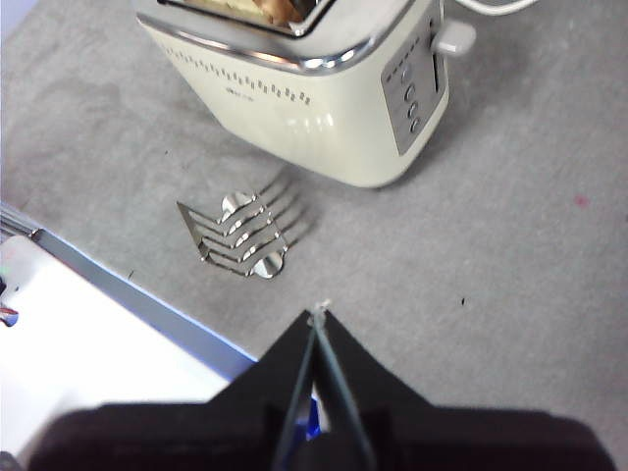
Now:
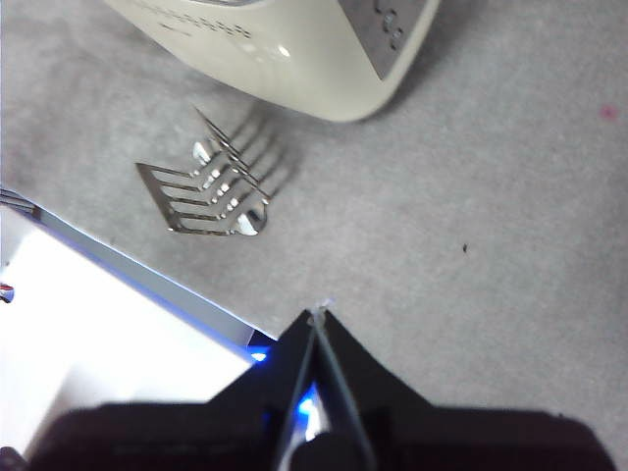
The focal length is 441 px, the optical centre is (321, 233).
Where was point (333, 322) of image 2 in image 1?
on the gripper
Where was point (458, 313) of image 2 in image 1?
[456, 358]
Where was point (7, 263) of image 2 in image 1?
[16, 289]
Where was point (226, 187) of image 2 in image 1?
[246, 236]
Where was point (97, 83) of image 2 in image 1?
[139, 139]
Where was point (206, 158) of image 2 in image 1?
[231, 210]
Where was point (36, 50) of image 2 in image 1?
[84, 105]
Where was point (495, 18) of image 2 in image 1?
[490, 123]
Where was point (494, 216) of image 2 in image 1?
[488, 275]
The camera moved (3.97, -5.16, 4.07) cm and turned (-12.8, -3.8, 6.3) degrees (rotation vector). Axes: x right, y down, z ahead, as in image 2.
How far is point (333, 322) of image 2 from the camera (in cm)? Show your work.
Same point in image 1: it moves with the camera, so can't triangulate
Depth by eye ≈ 11.9 cm
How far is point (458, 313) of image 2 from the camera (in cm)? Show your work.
Same point in image 1: (456, 358)
Lens distortion: small
Without the rotation = (456, 358) rotated by (12.8, 3.8, -6.3) degrees = (491, 241)
Shift in y = 241 − 313 = -72 px
Pixels from centre = 241 − 233 = 8 px
Depth = (focal length × move down − pixels from centre × move ahead) / shift = (441 × (-5.16) − 8 × 4.07) / (-72) = (-2275.56 − 32.56) / (-72) = -2308.12 / (-72) = 32.1 cm
